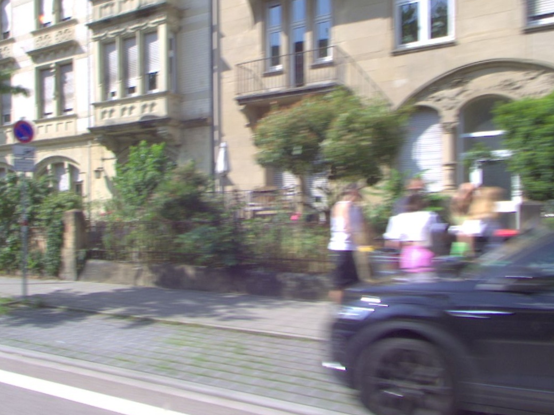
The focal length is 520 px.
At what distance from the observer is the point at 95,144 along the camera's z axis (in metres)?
19.5

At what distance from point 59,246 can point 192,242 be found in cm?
361

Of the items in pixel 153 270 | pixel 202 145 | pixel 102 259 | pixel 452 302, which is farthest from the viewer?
pixel 202 145

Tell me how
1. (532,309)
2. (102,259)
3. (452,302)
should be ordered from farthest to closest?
(102,259) → (452,302) → (532,309)

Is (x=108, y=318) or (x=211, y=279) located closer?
(x=108, y=318)

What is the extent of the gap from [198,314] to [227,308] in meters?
0.74

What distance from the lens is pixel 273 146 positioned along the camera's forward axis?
982 centimetres

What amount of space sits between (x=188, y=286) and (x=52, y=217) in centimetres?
434

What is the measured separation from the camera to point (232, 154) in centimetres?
1673

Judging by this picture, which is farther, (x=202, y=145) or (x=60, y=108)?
(x=60, y=108)

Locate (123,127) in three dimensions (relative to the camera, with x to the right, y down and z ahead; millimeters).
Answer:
(-5258, -2609, 17588)

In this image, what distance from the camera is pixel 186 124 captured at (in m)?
17.3

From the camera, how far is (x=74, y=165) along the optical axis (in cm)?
2063

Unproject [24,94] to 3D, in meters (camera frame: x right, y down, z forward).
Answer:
(-4.86, -2.10, 9.86)

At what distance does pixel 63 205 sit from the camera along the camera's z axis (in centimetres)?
1237

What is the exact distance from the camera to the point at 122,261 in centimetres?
1131

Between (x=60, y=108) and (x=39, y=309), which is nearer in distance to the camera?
(x=39, y=309)

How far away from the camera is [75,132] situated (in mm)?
20157

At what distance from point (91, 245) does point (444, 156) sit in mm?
9131

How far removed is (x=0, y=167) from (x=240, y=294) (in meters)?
18.0

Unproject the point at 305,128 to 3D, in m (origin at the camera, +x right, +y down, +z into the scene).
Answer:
(0.48, -1.35, 9.41)

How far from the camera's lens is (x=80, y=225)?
1175cm

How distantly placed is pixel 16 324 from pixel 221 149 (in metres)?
10.4
